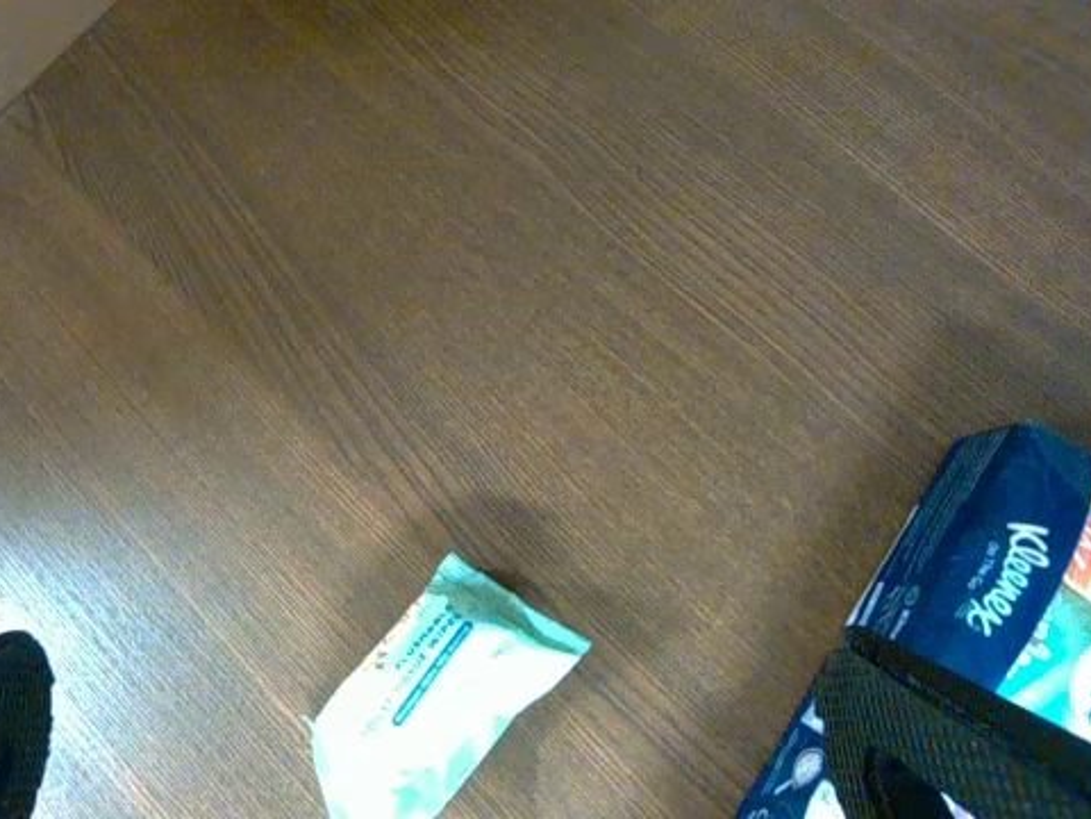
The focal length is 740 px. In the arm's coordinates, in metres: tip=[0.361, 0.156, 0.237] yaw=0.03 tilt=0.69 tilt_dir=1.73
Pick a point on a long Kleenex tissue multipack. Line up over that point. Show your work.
Long Kleenex tissue multipack: pixel (1030, 588)
Spot straight below the gripper: (516, 612)
Offset right in the image ≈ 0.181 m
Offset up in the image ≈ 0.011 m
Image right, in the arm's axes = (cos(yaw), sin(yaw)) = (cos(0.03), sin(0.03)) = (1.000, 0.030)
Image up, in the arm's axes = (-sin(yaw), cos(yaw)) = (-0.030, 1.000)
Move = offset right × image right + offset up × image up = 0.181 × (1.000, 0.030) + 0.011 × (-0.030, 1.000) = (0.181, 0.016) m
Target = tip + move = (0.361, 0.156) + (0.181, 0.016) = (0.542, 0.172) m
Length of the move = √(0.181² + 0.016²) = 0.182 m
Lined up before moving (within 0.02 m)? 0.182 ≥ 0.02, so no
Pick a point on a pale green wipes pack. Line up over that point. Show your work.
Pale green wipes pack: pixel (473, 656)
Spot straight below the gripper: (516, 612)
Offset right in the image ≈ -0.017 m
Offset up in the image ≈ -0.017 m
Image right, in the arm's axes = (cos(yaw), sin(yaw)) = (cos(0.03), sin(0.03)) = (1.000, 0.030)
Image up, in the arm's axes = (-sin(yaw), cos(yaw)) = (-0.030, 1.000)
Move = offset right × image right + offset up × image up = -0.017 × (1.000, 0.030) + (-0.017) × (-0.030, 1.000) = (-0.016, -0.018) m
Target = tip + move = (0.361, 0.156) + (-0.016, -0.018) = (0.345, 0.138) m
Length of the move = √((-0.016)² + (-0.018)²) = 0.024 m
Lined up before moving (within 0.02 m)? 0.024 ≥ 0.02, so no
